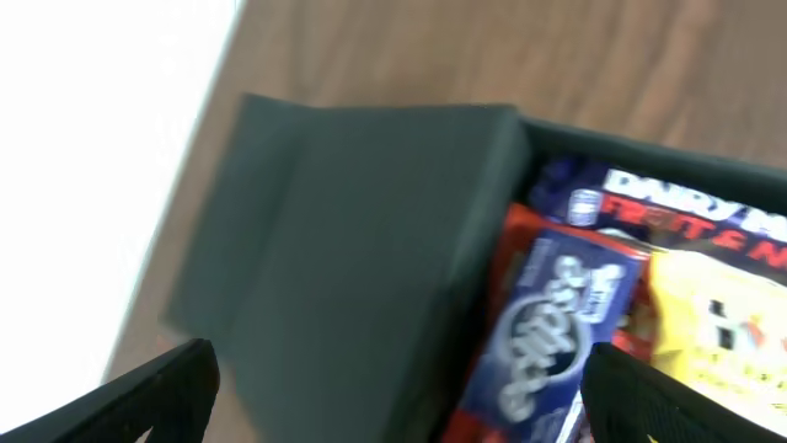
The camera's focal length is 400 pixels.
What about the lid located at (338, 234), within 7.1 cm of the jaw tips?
No.

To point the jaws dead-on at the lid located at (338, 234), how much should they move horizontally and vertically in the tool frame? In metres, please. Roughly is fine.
left: 0.03, down: 0.03

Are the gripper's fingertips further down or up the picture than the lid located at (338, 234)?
Down.

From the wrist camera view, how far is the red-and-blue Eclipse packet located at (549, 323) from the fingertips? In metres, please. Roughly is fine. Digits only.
0.08

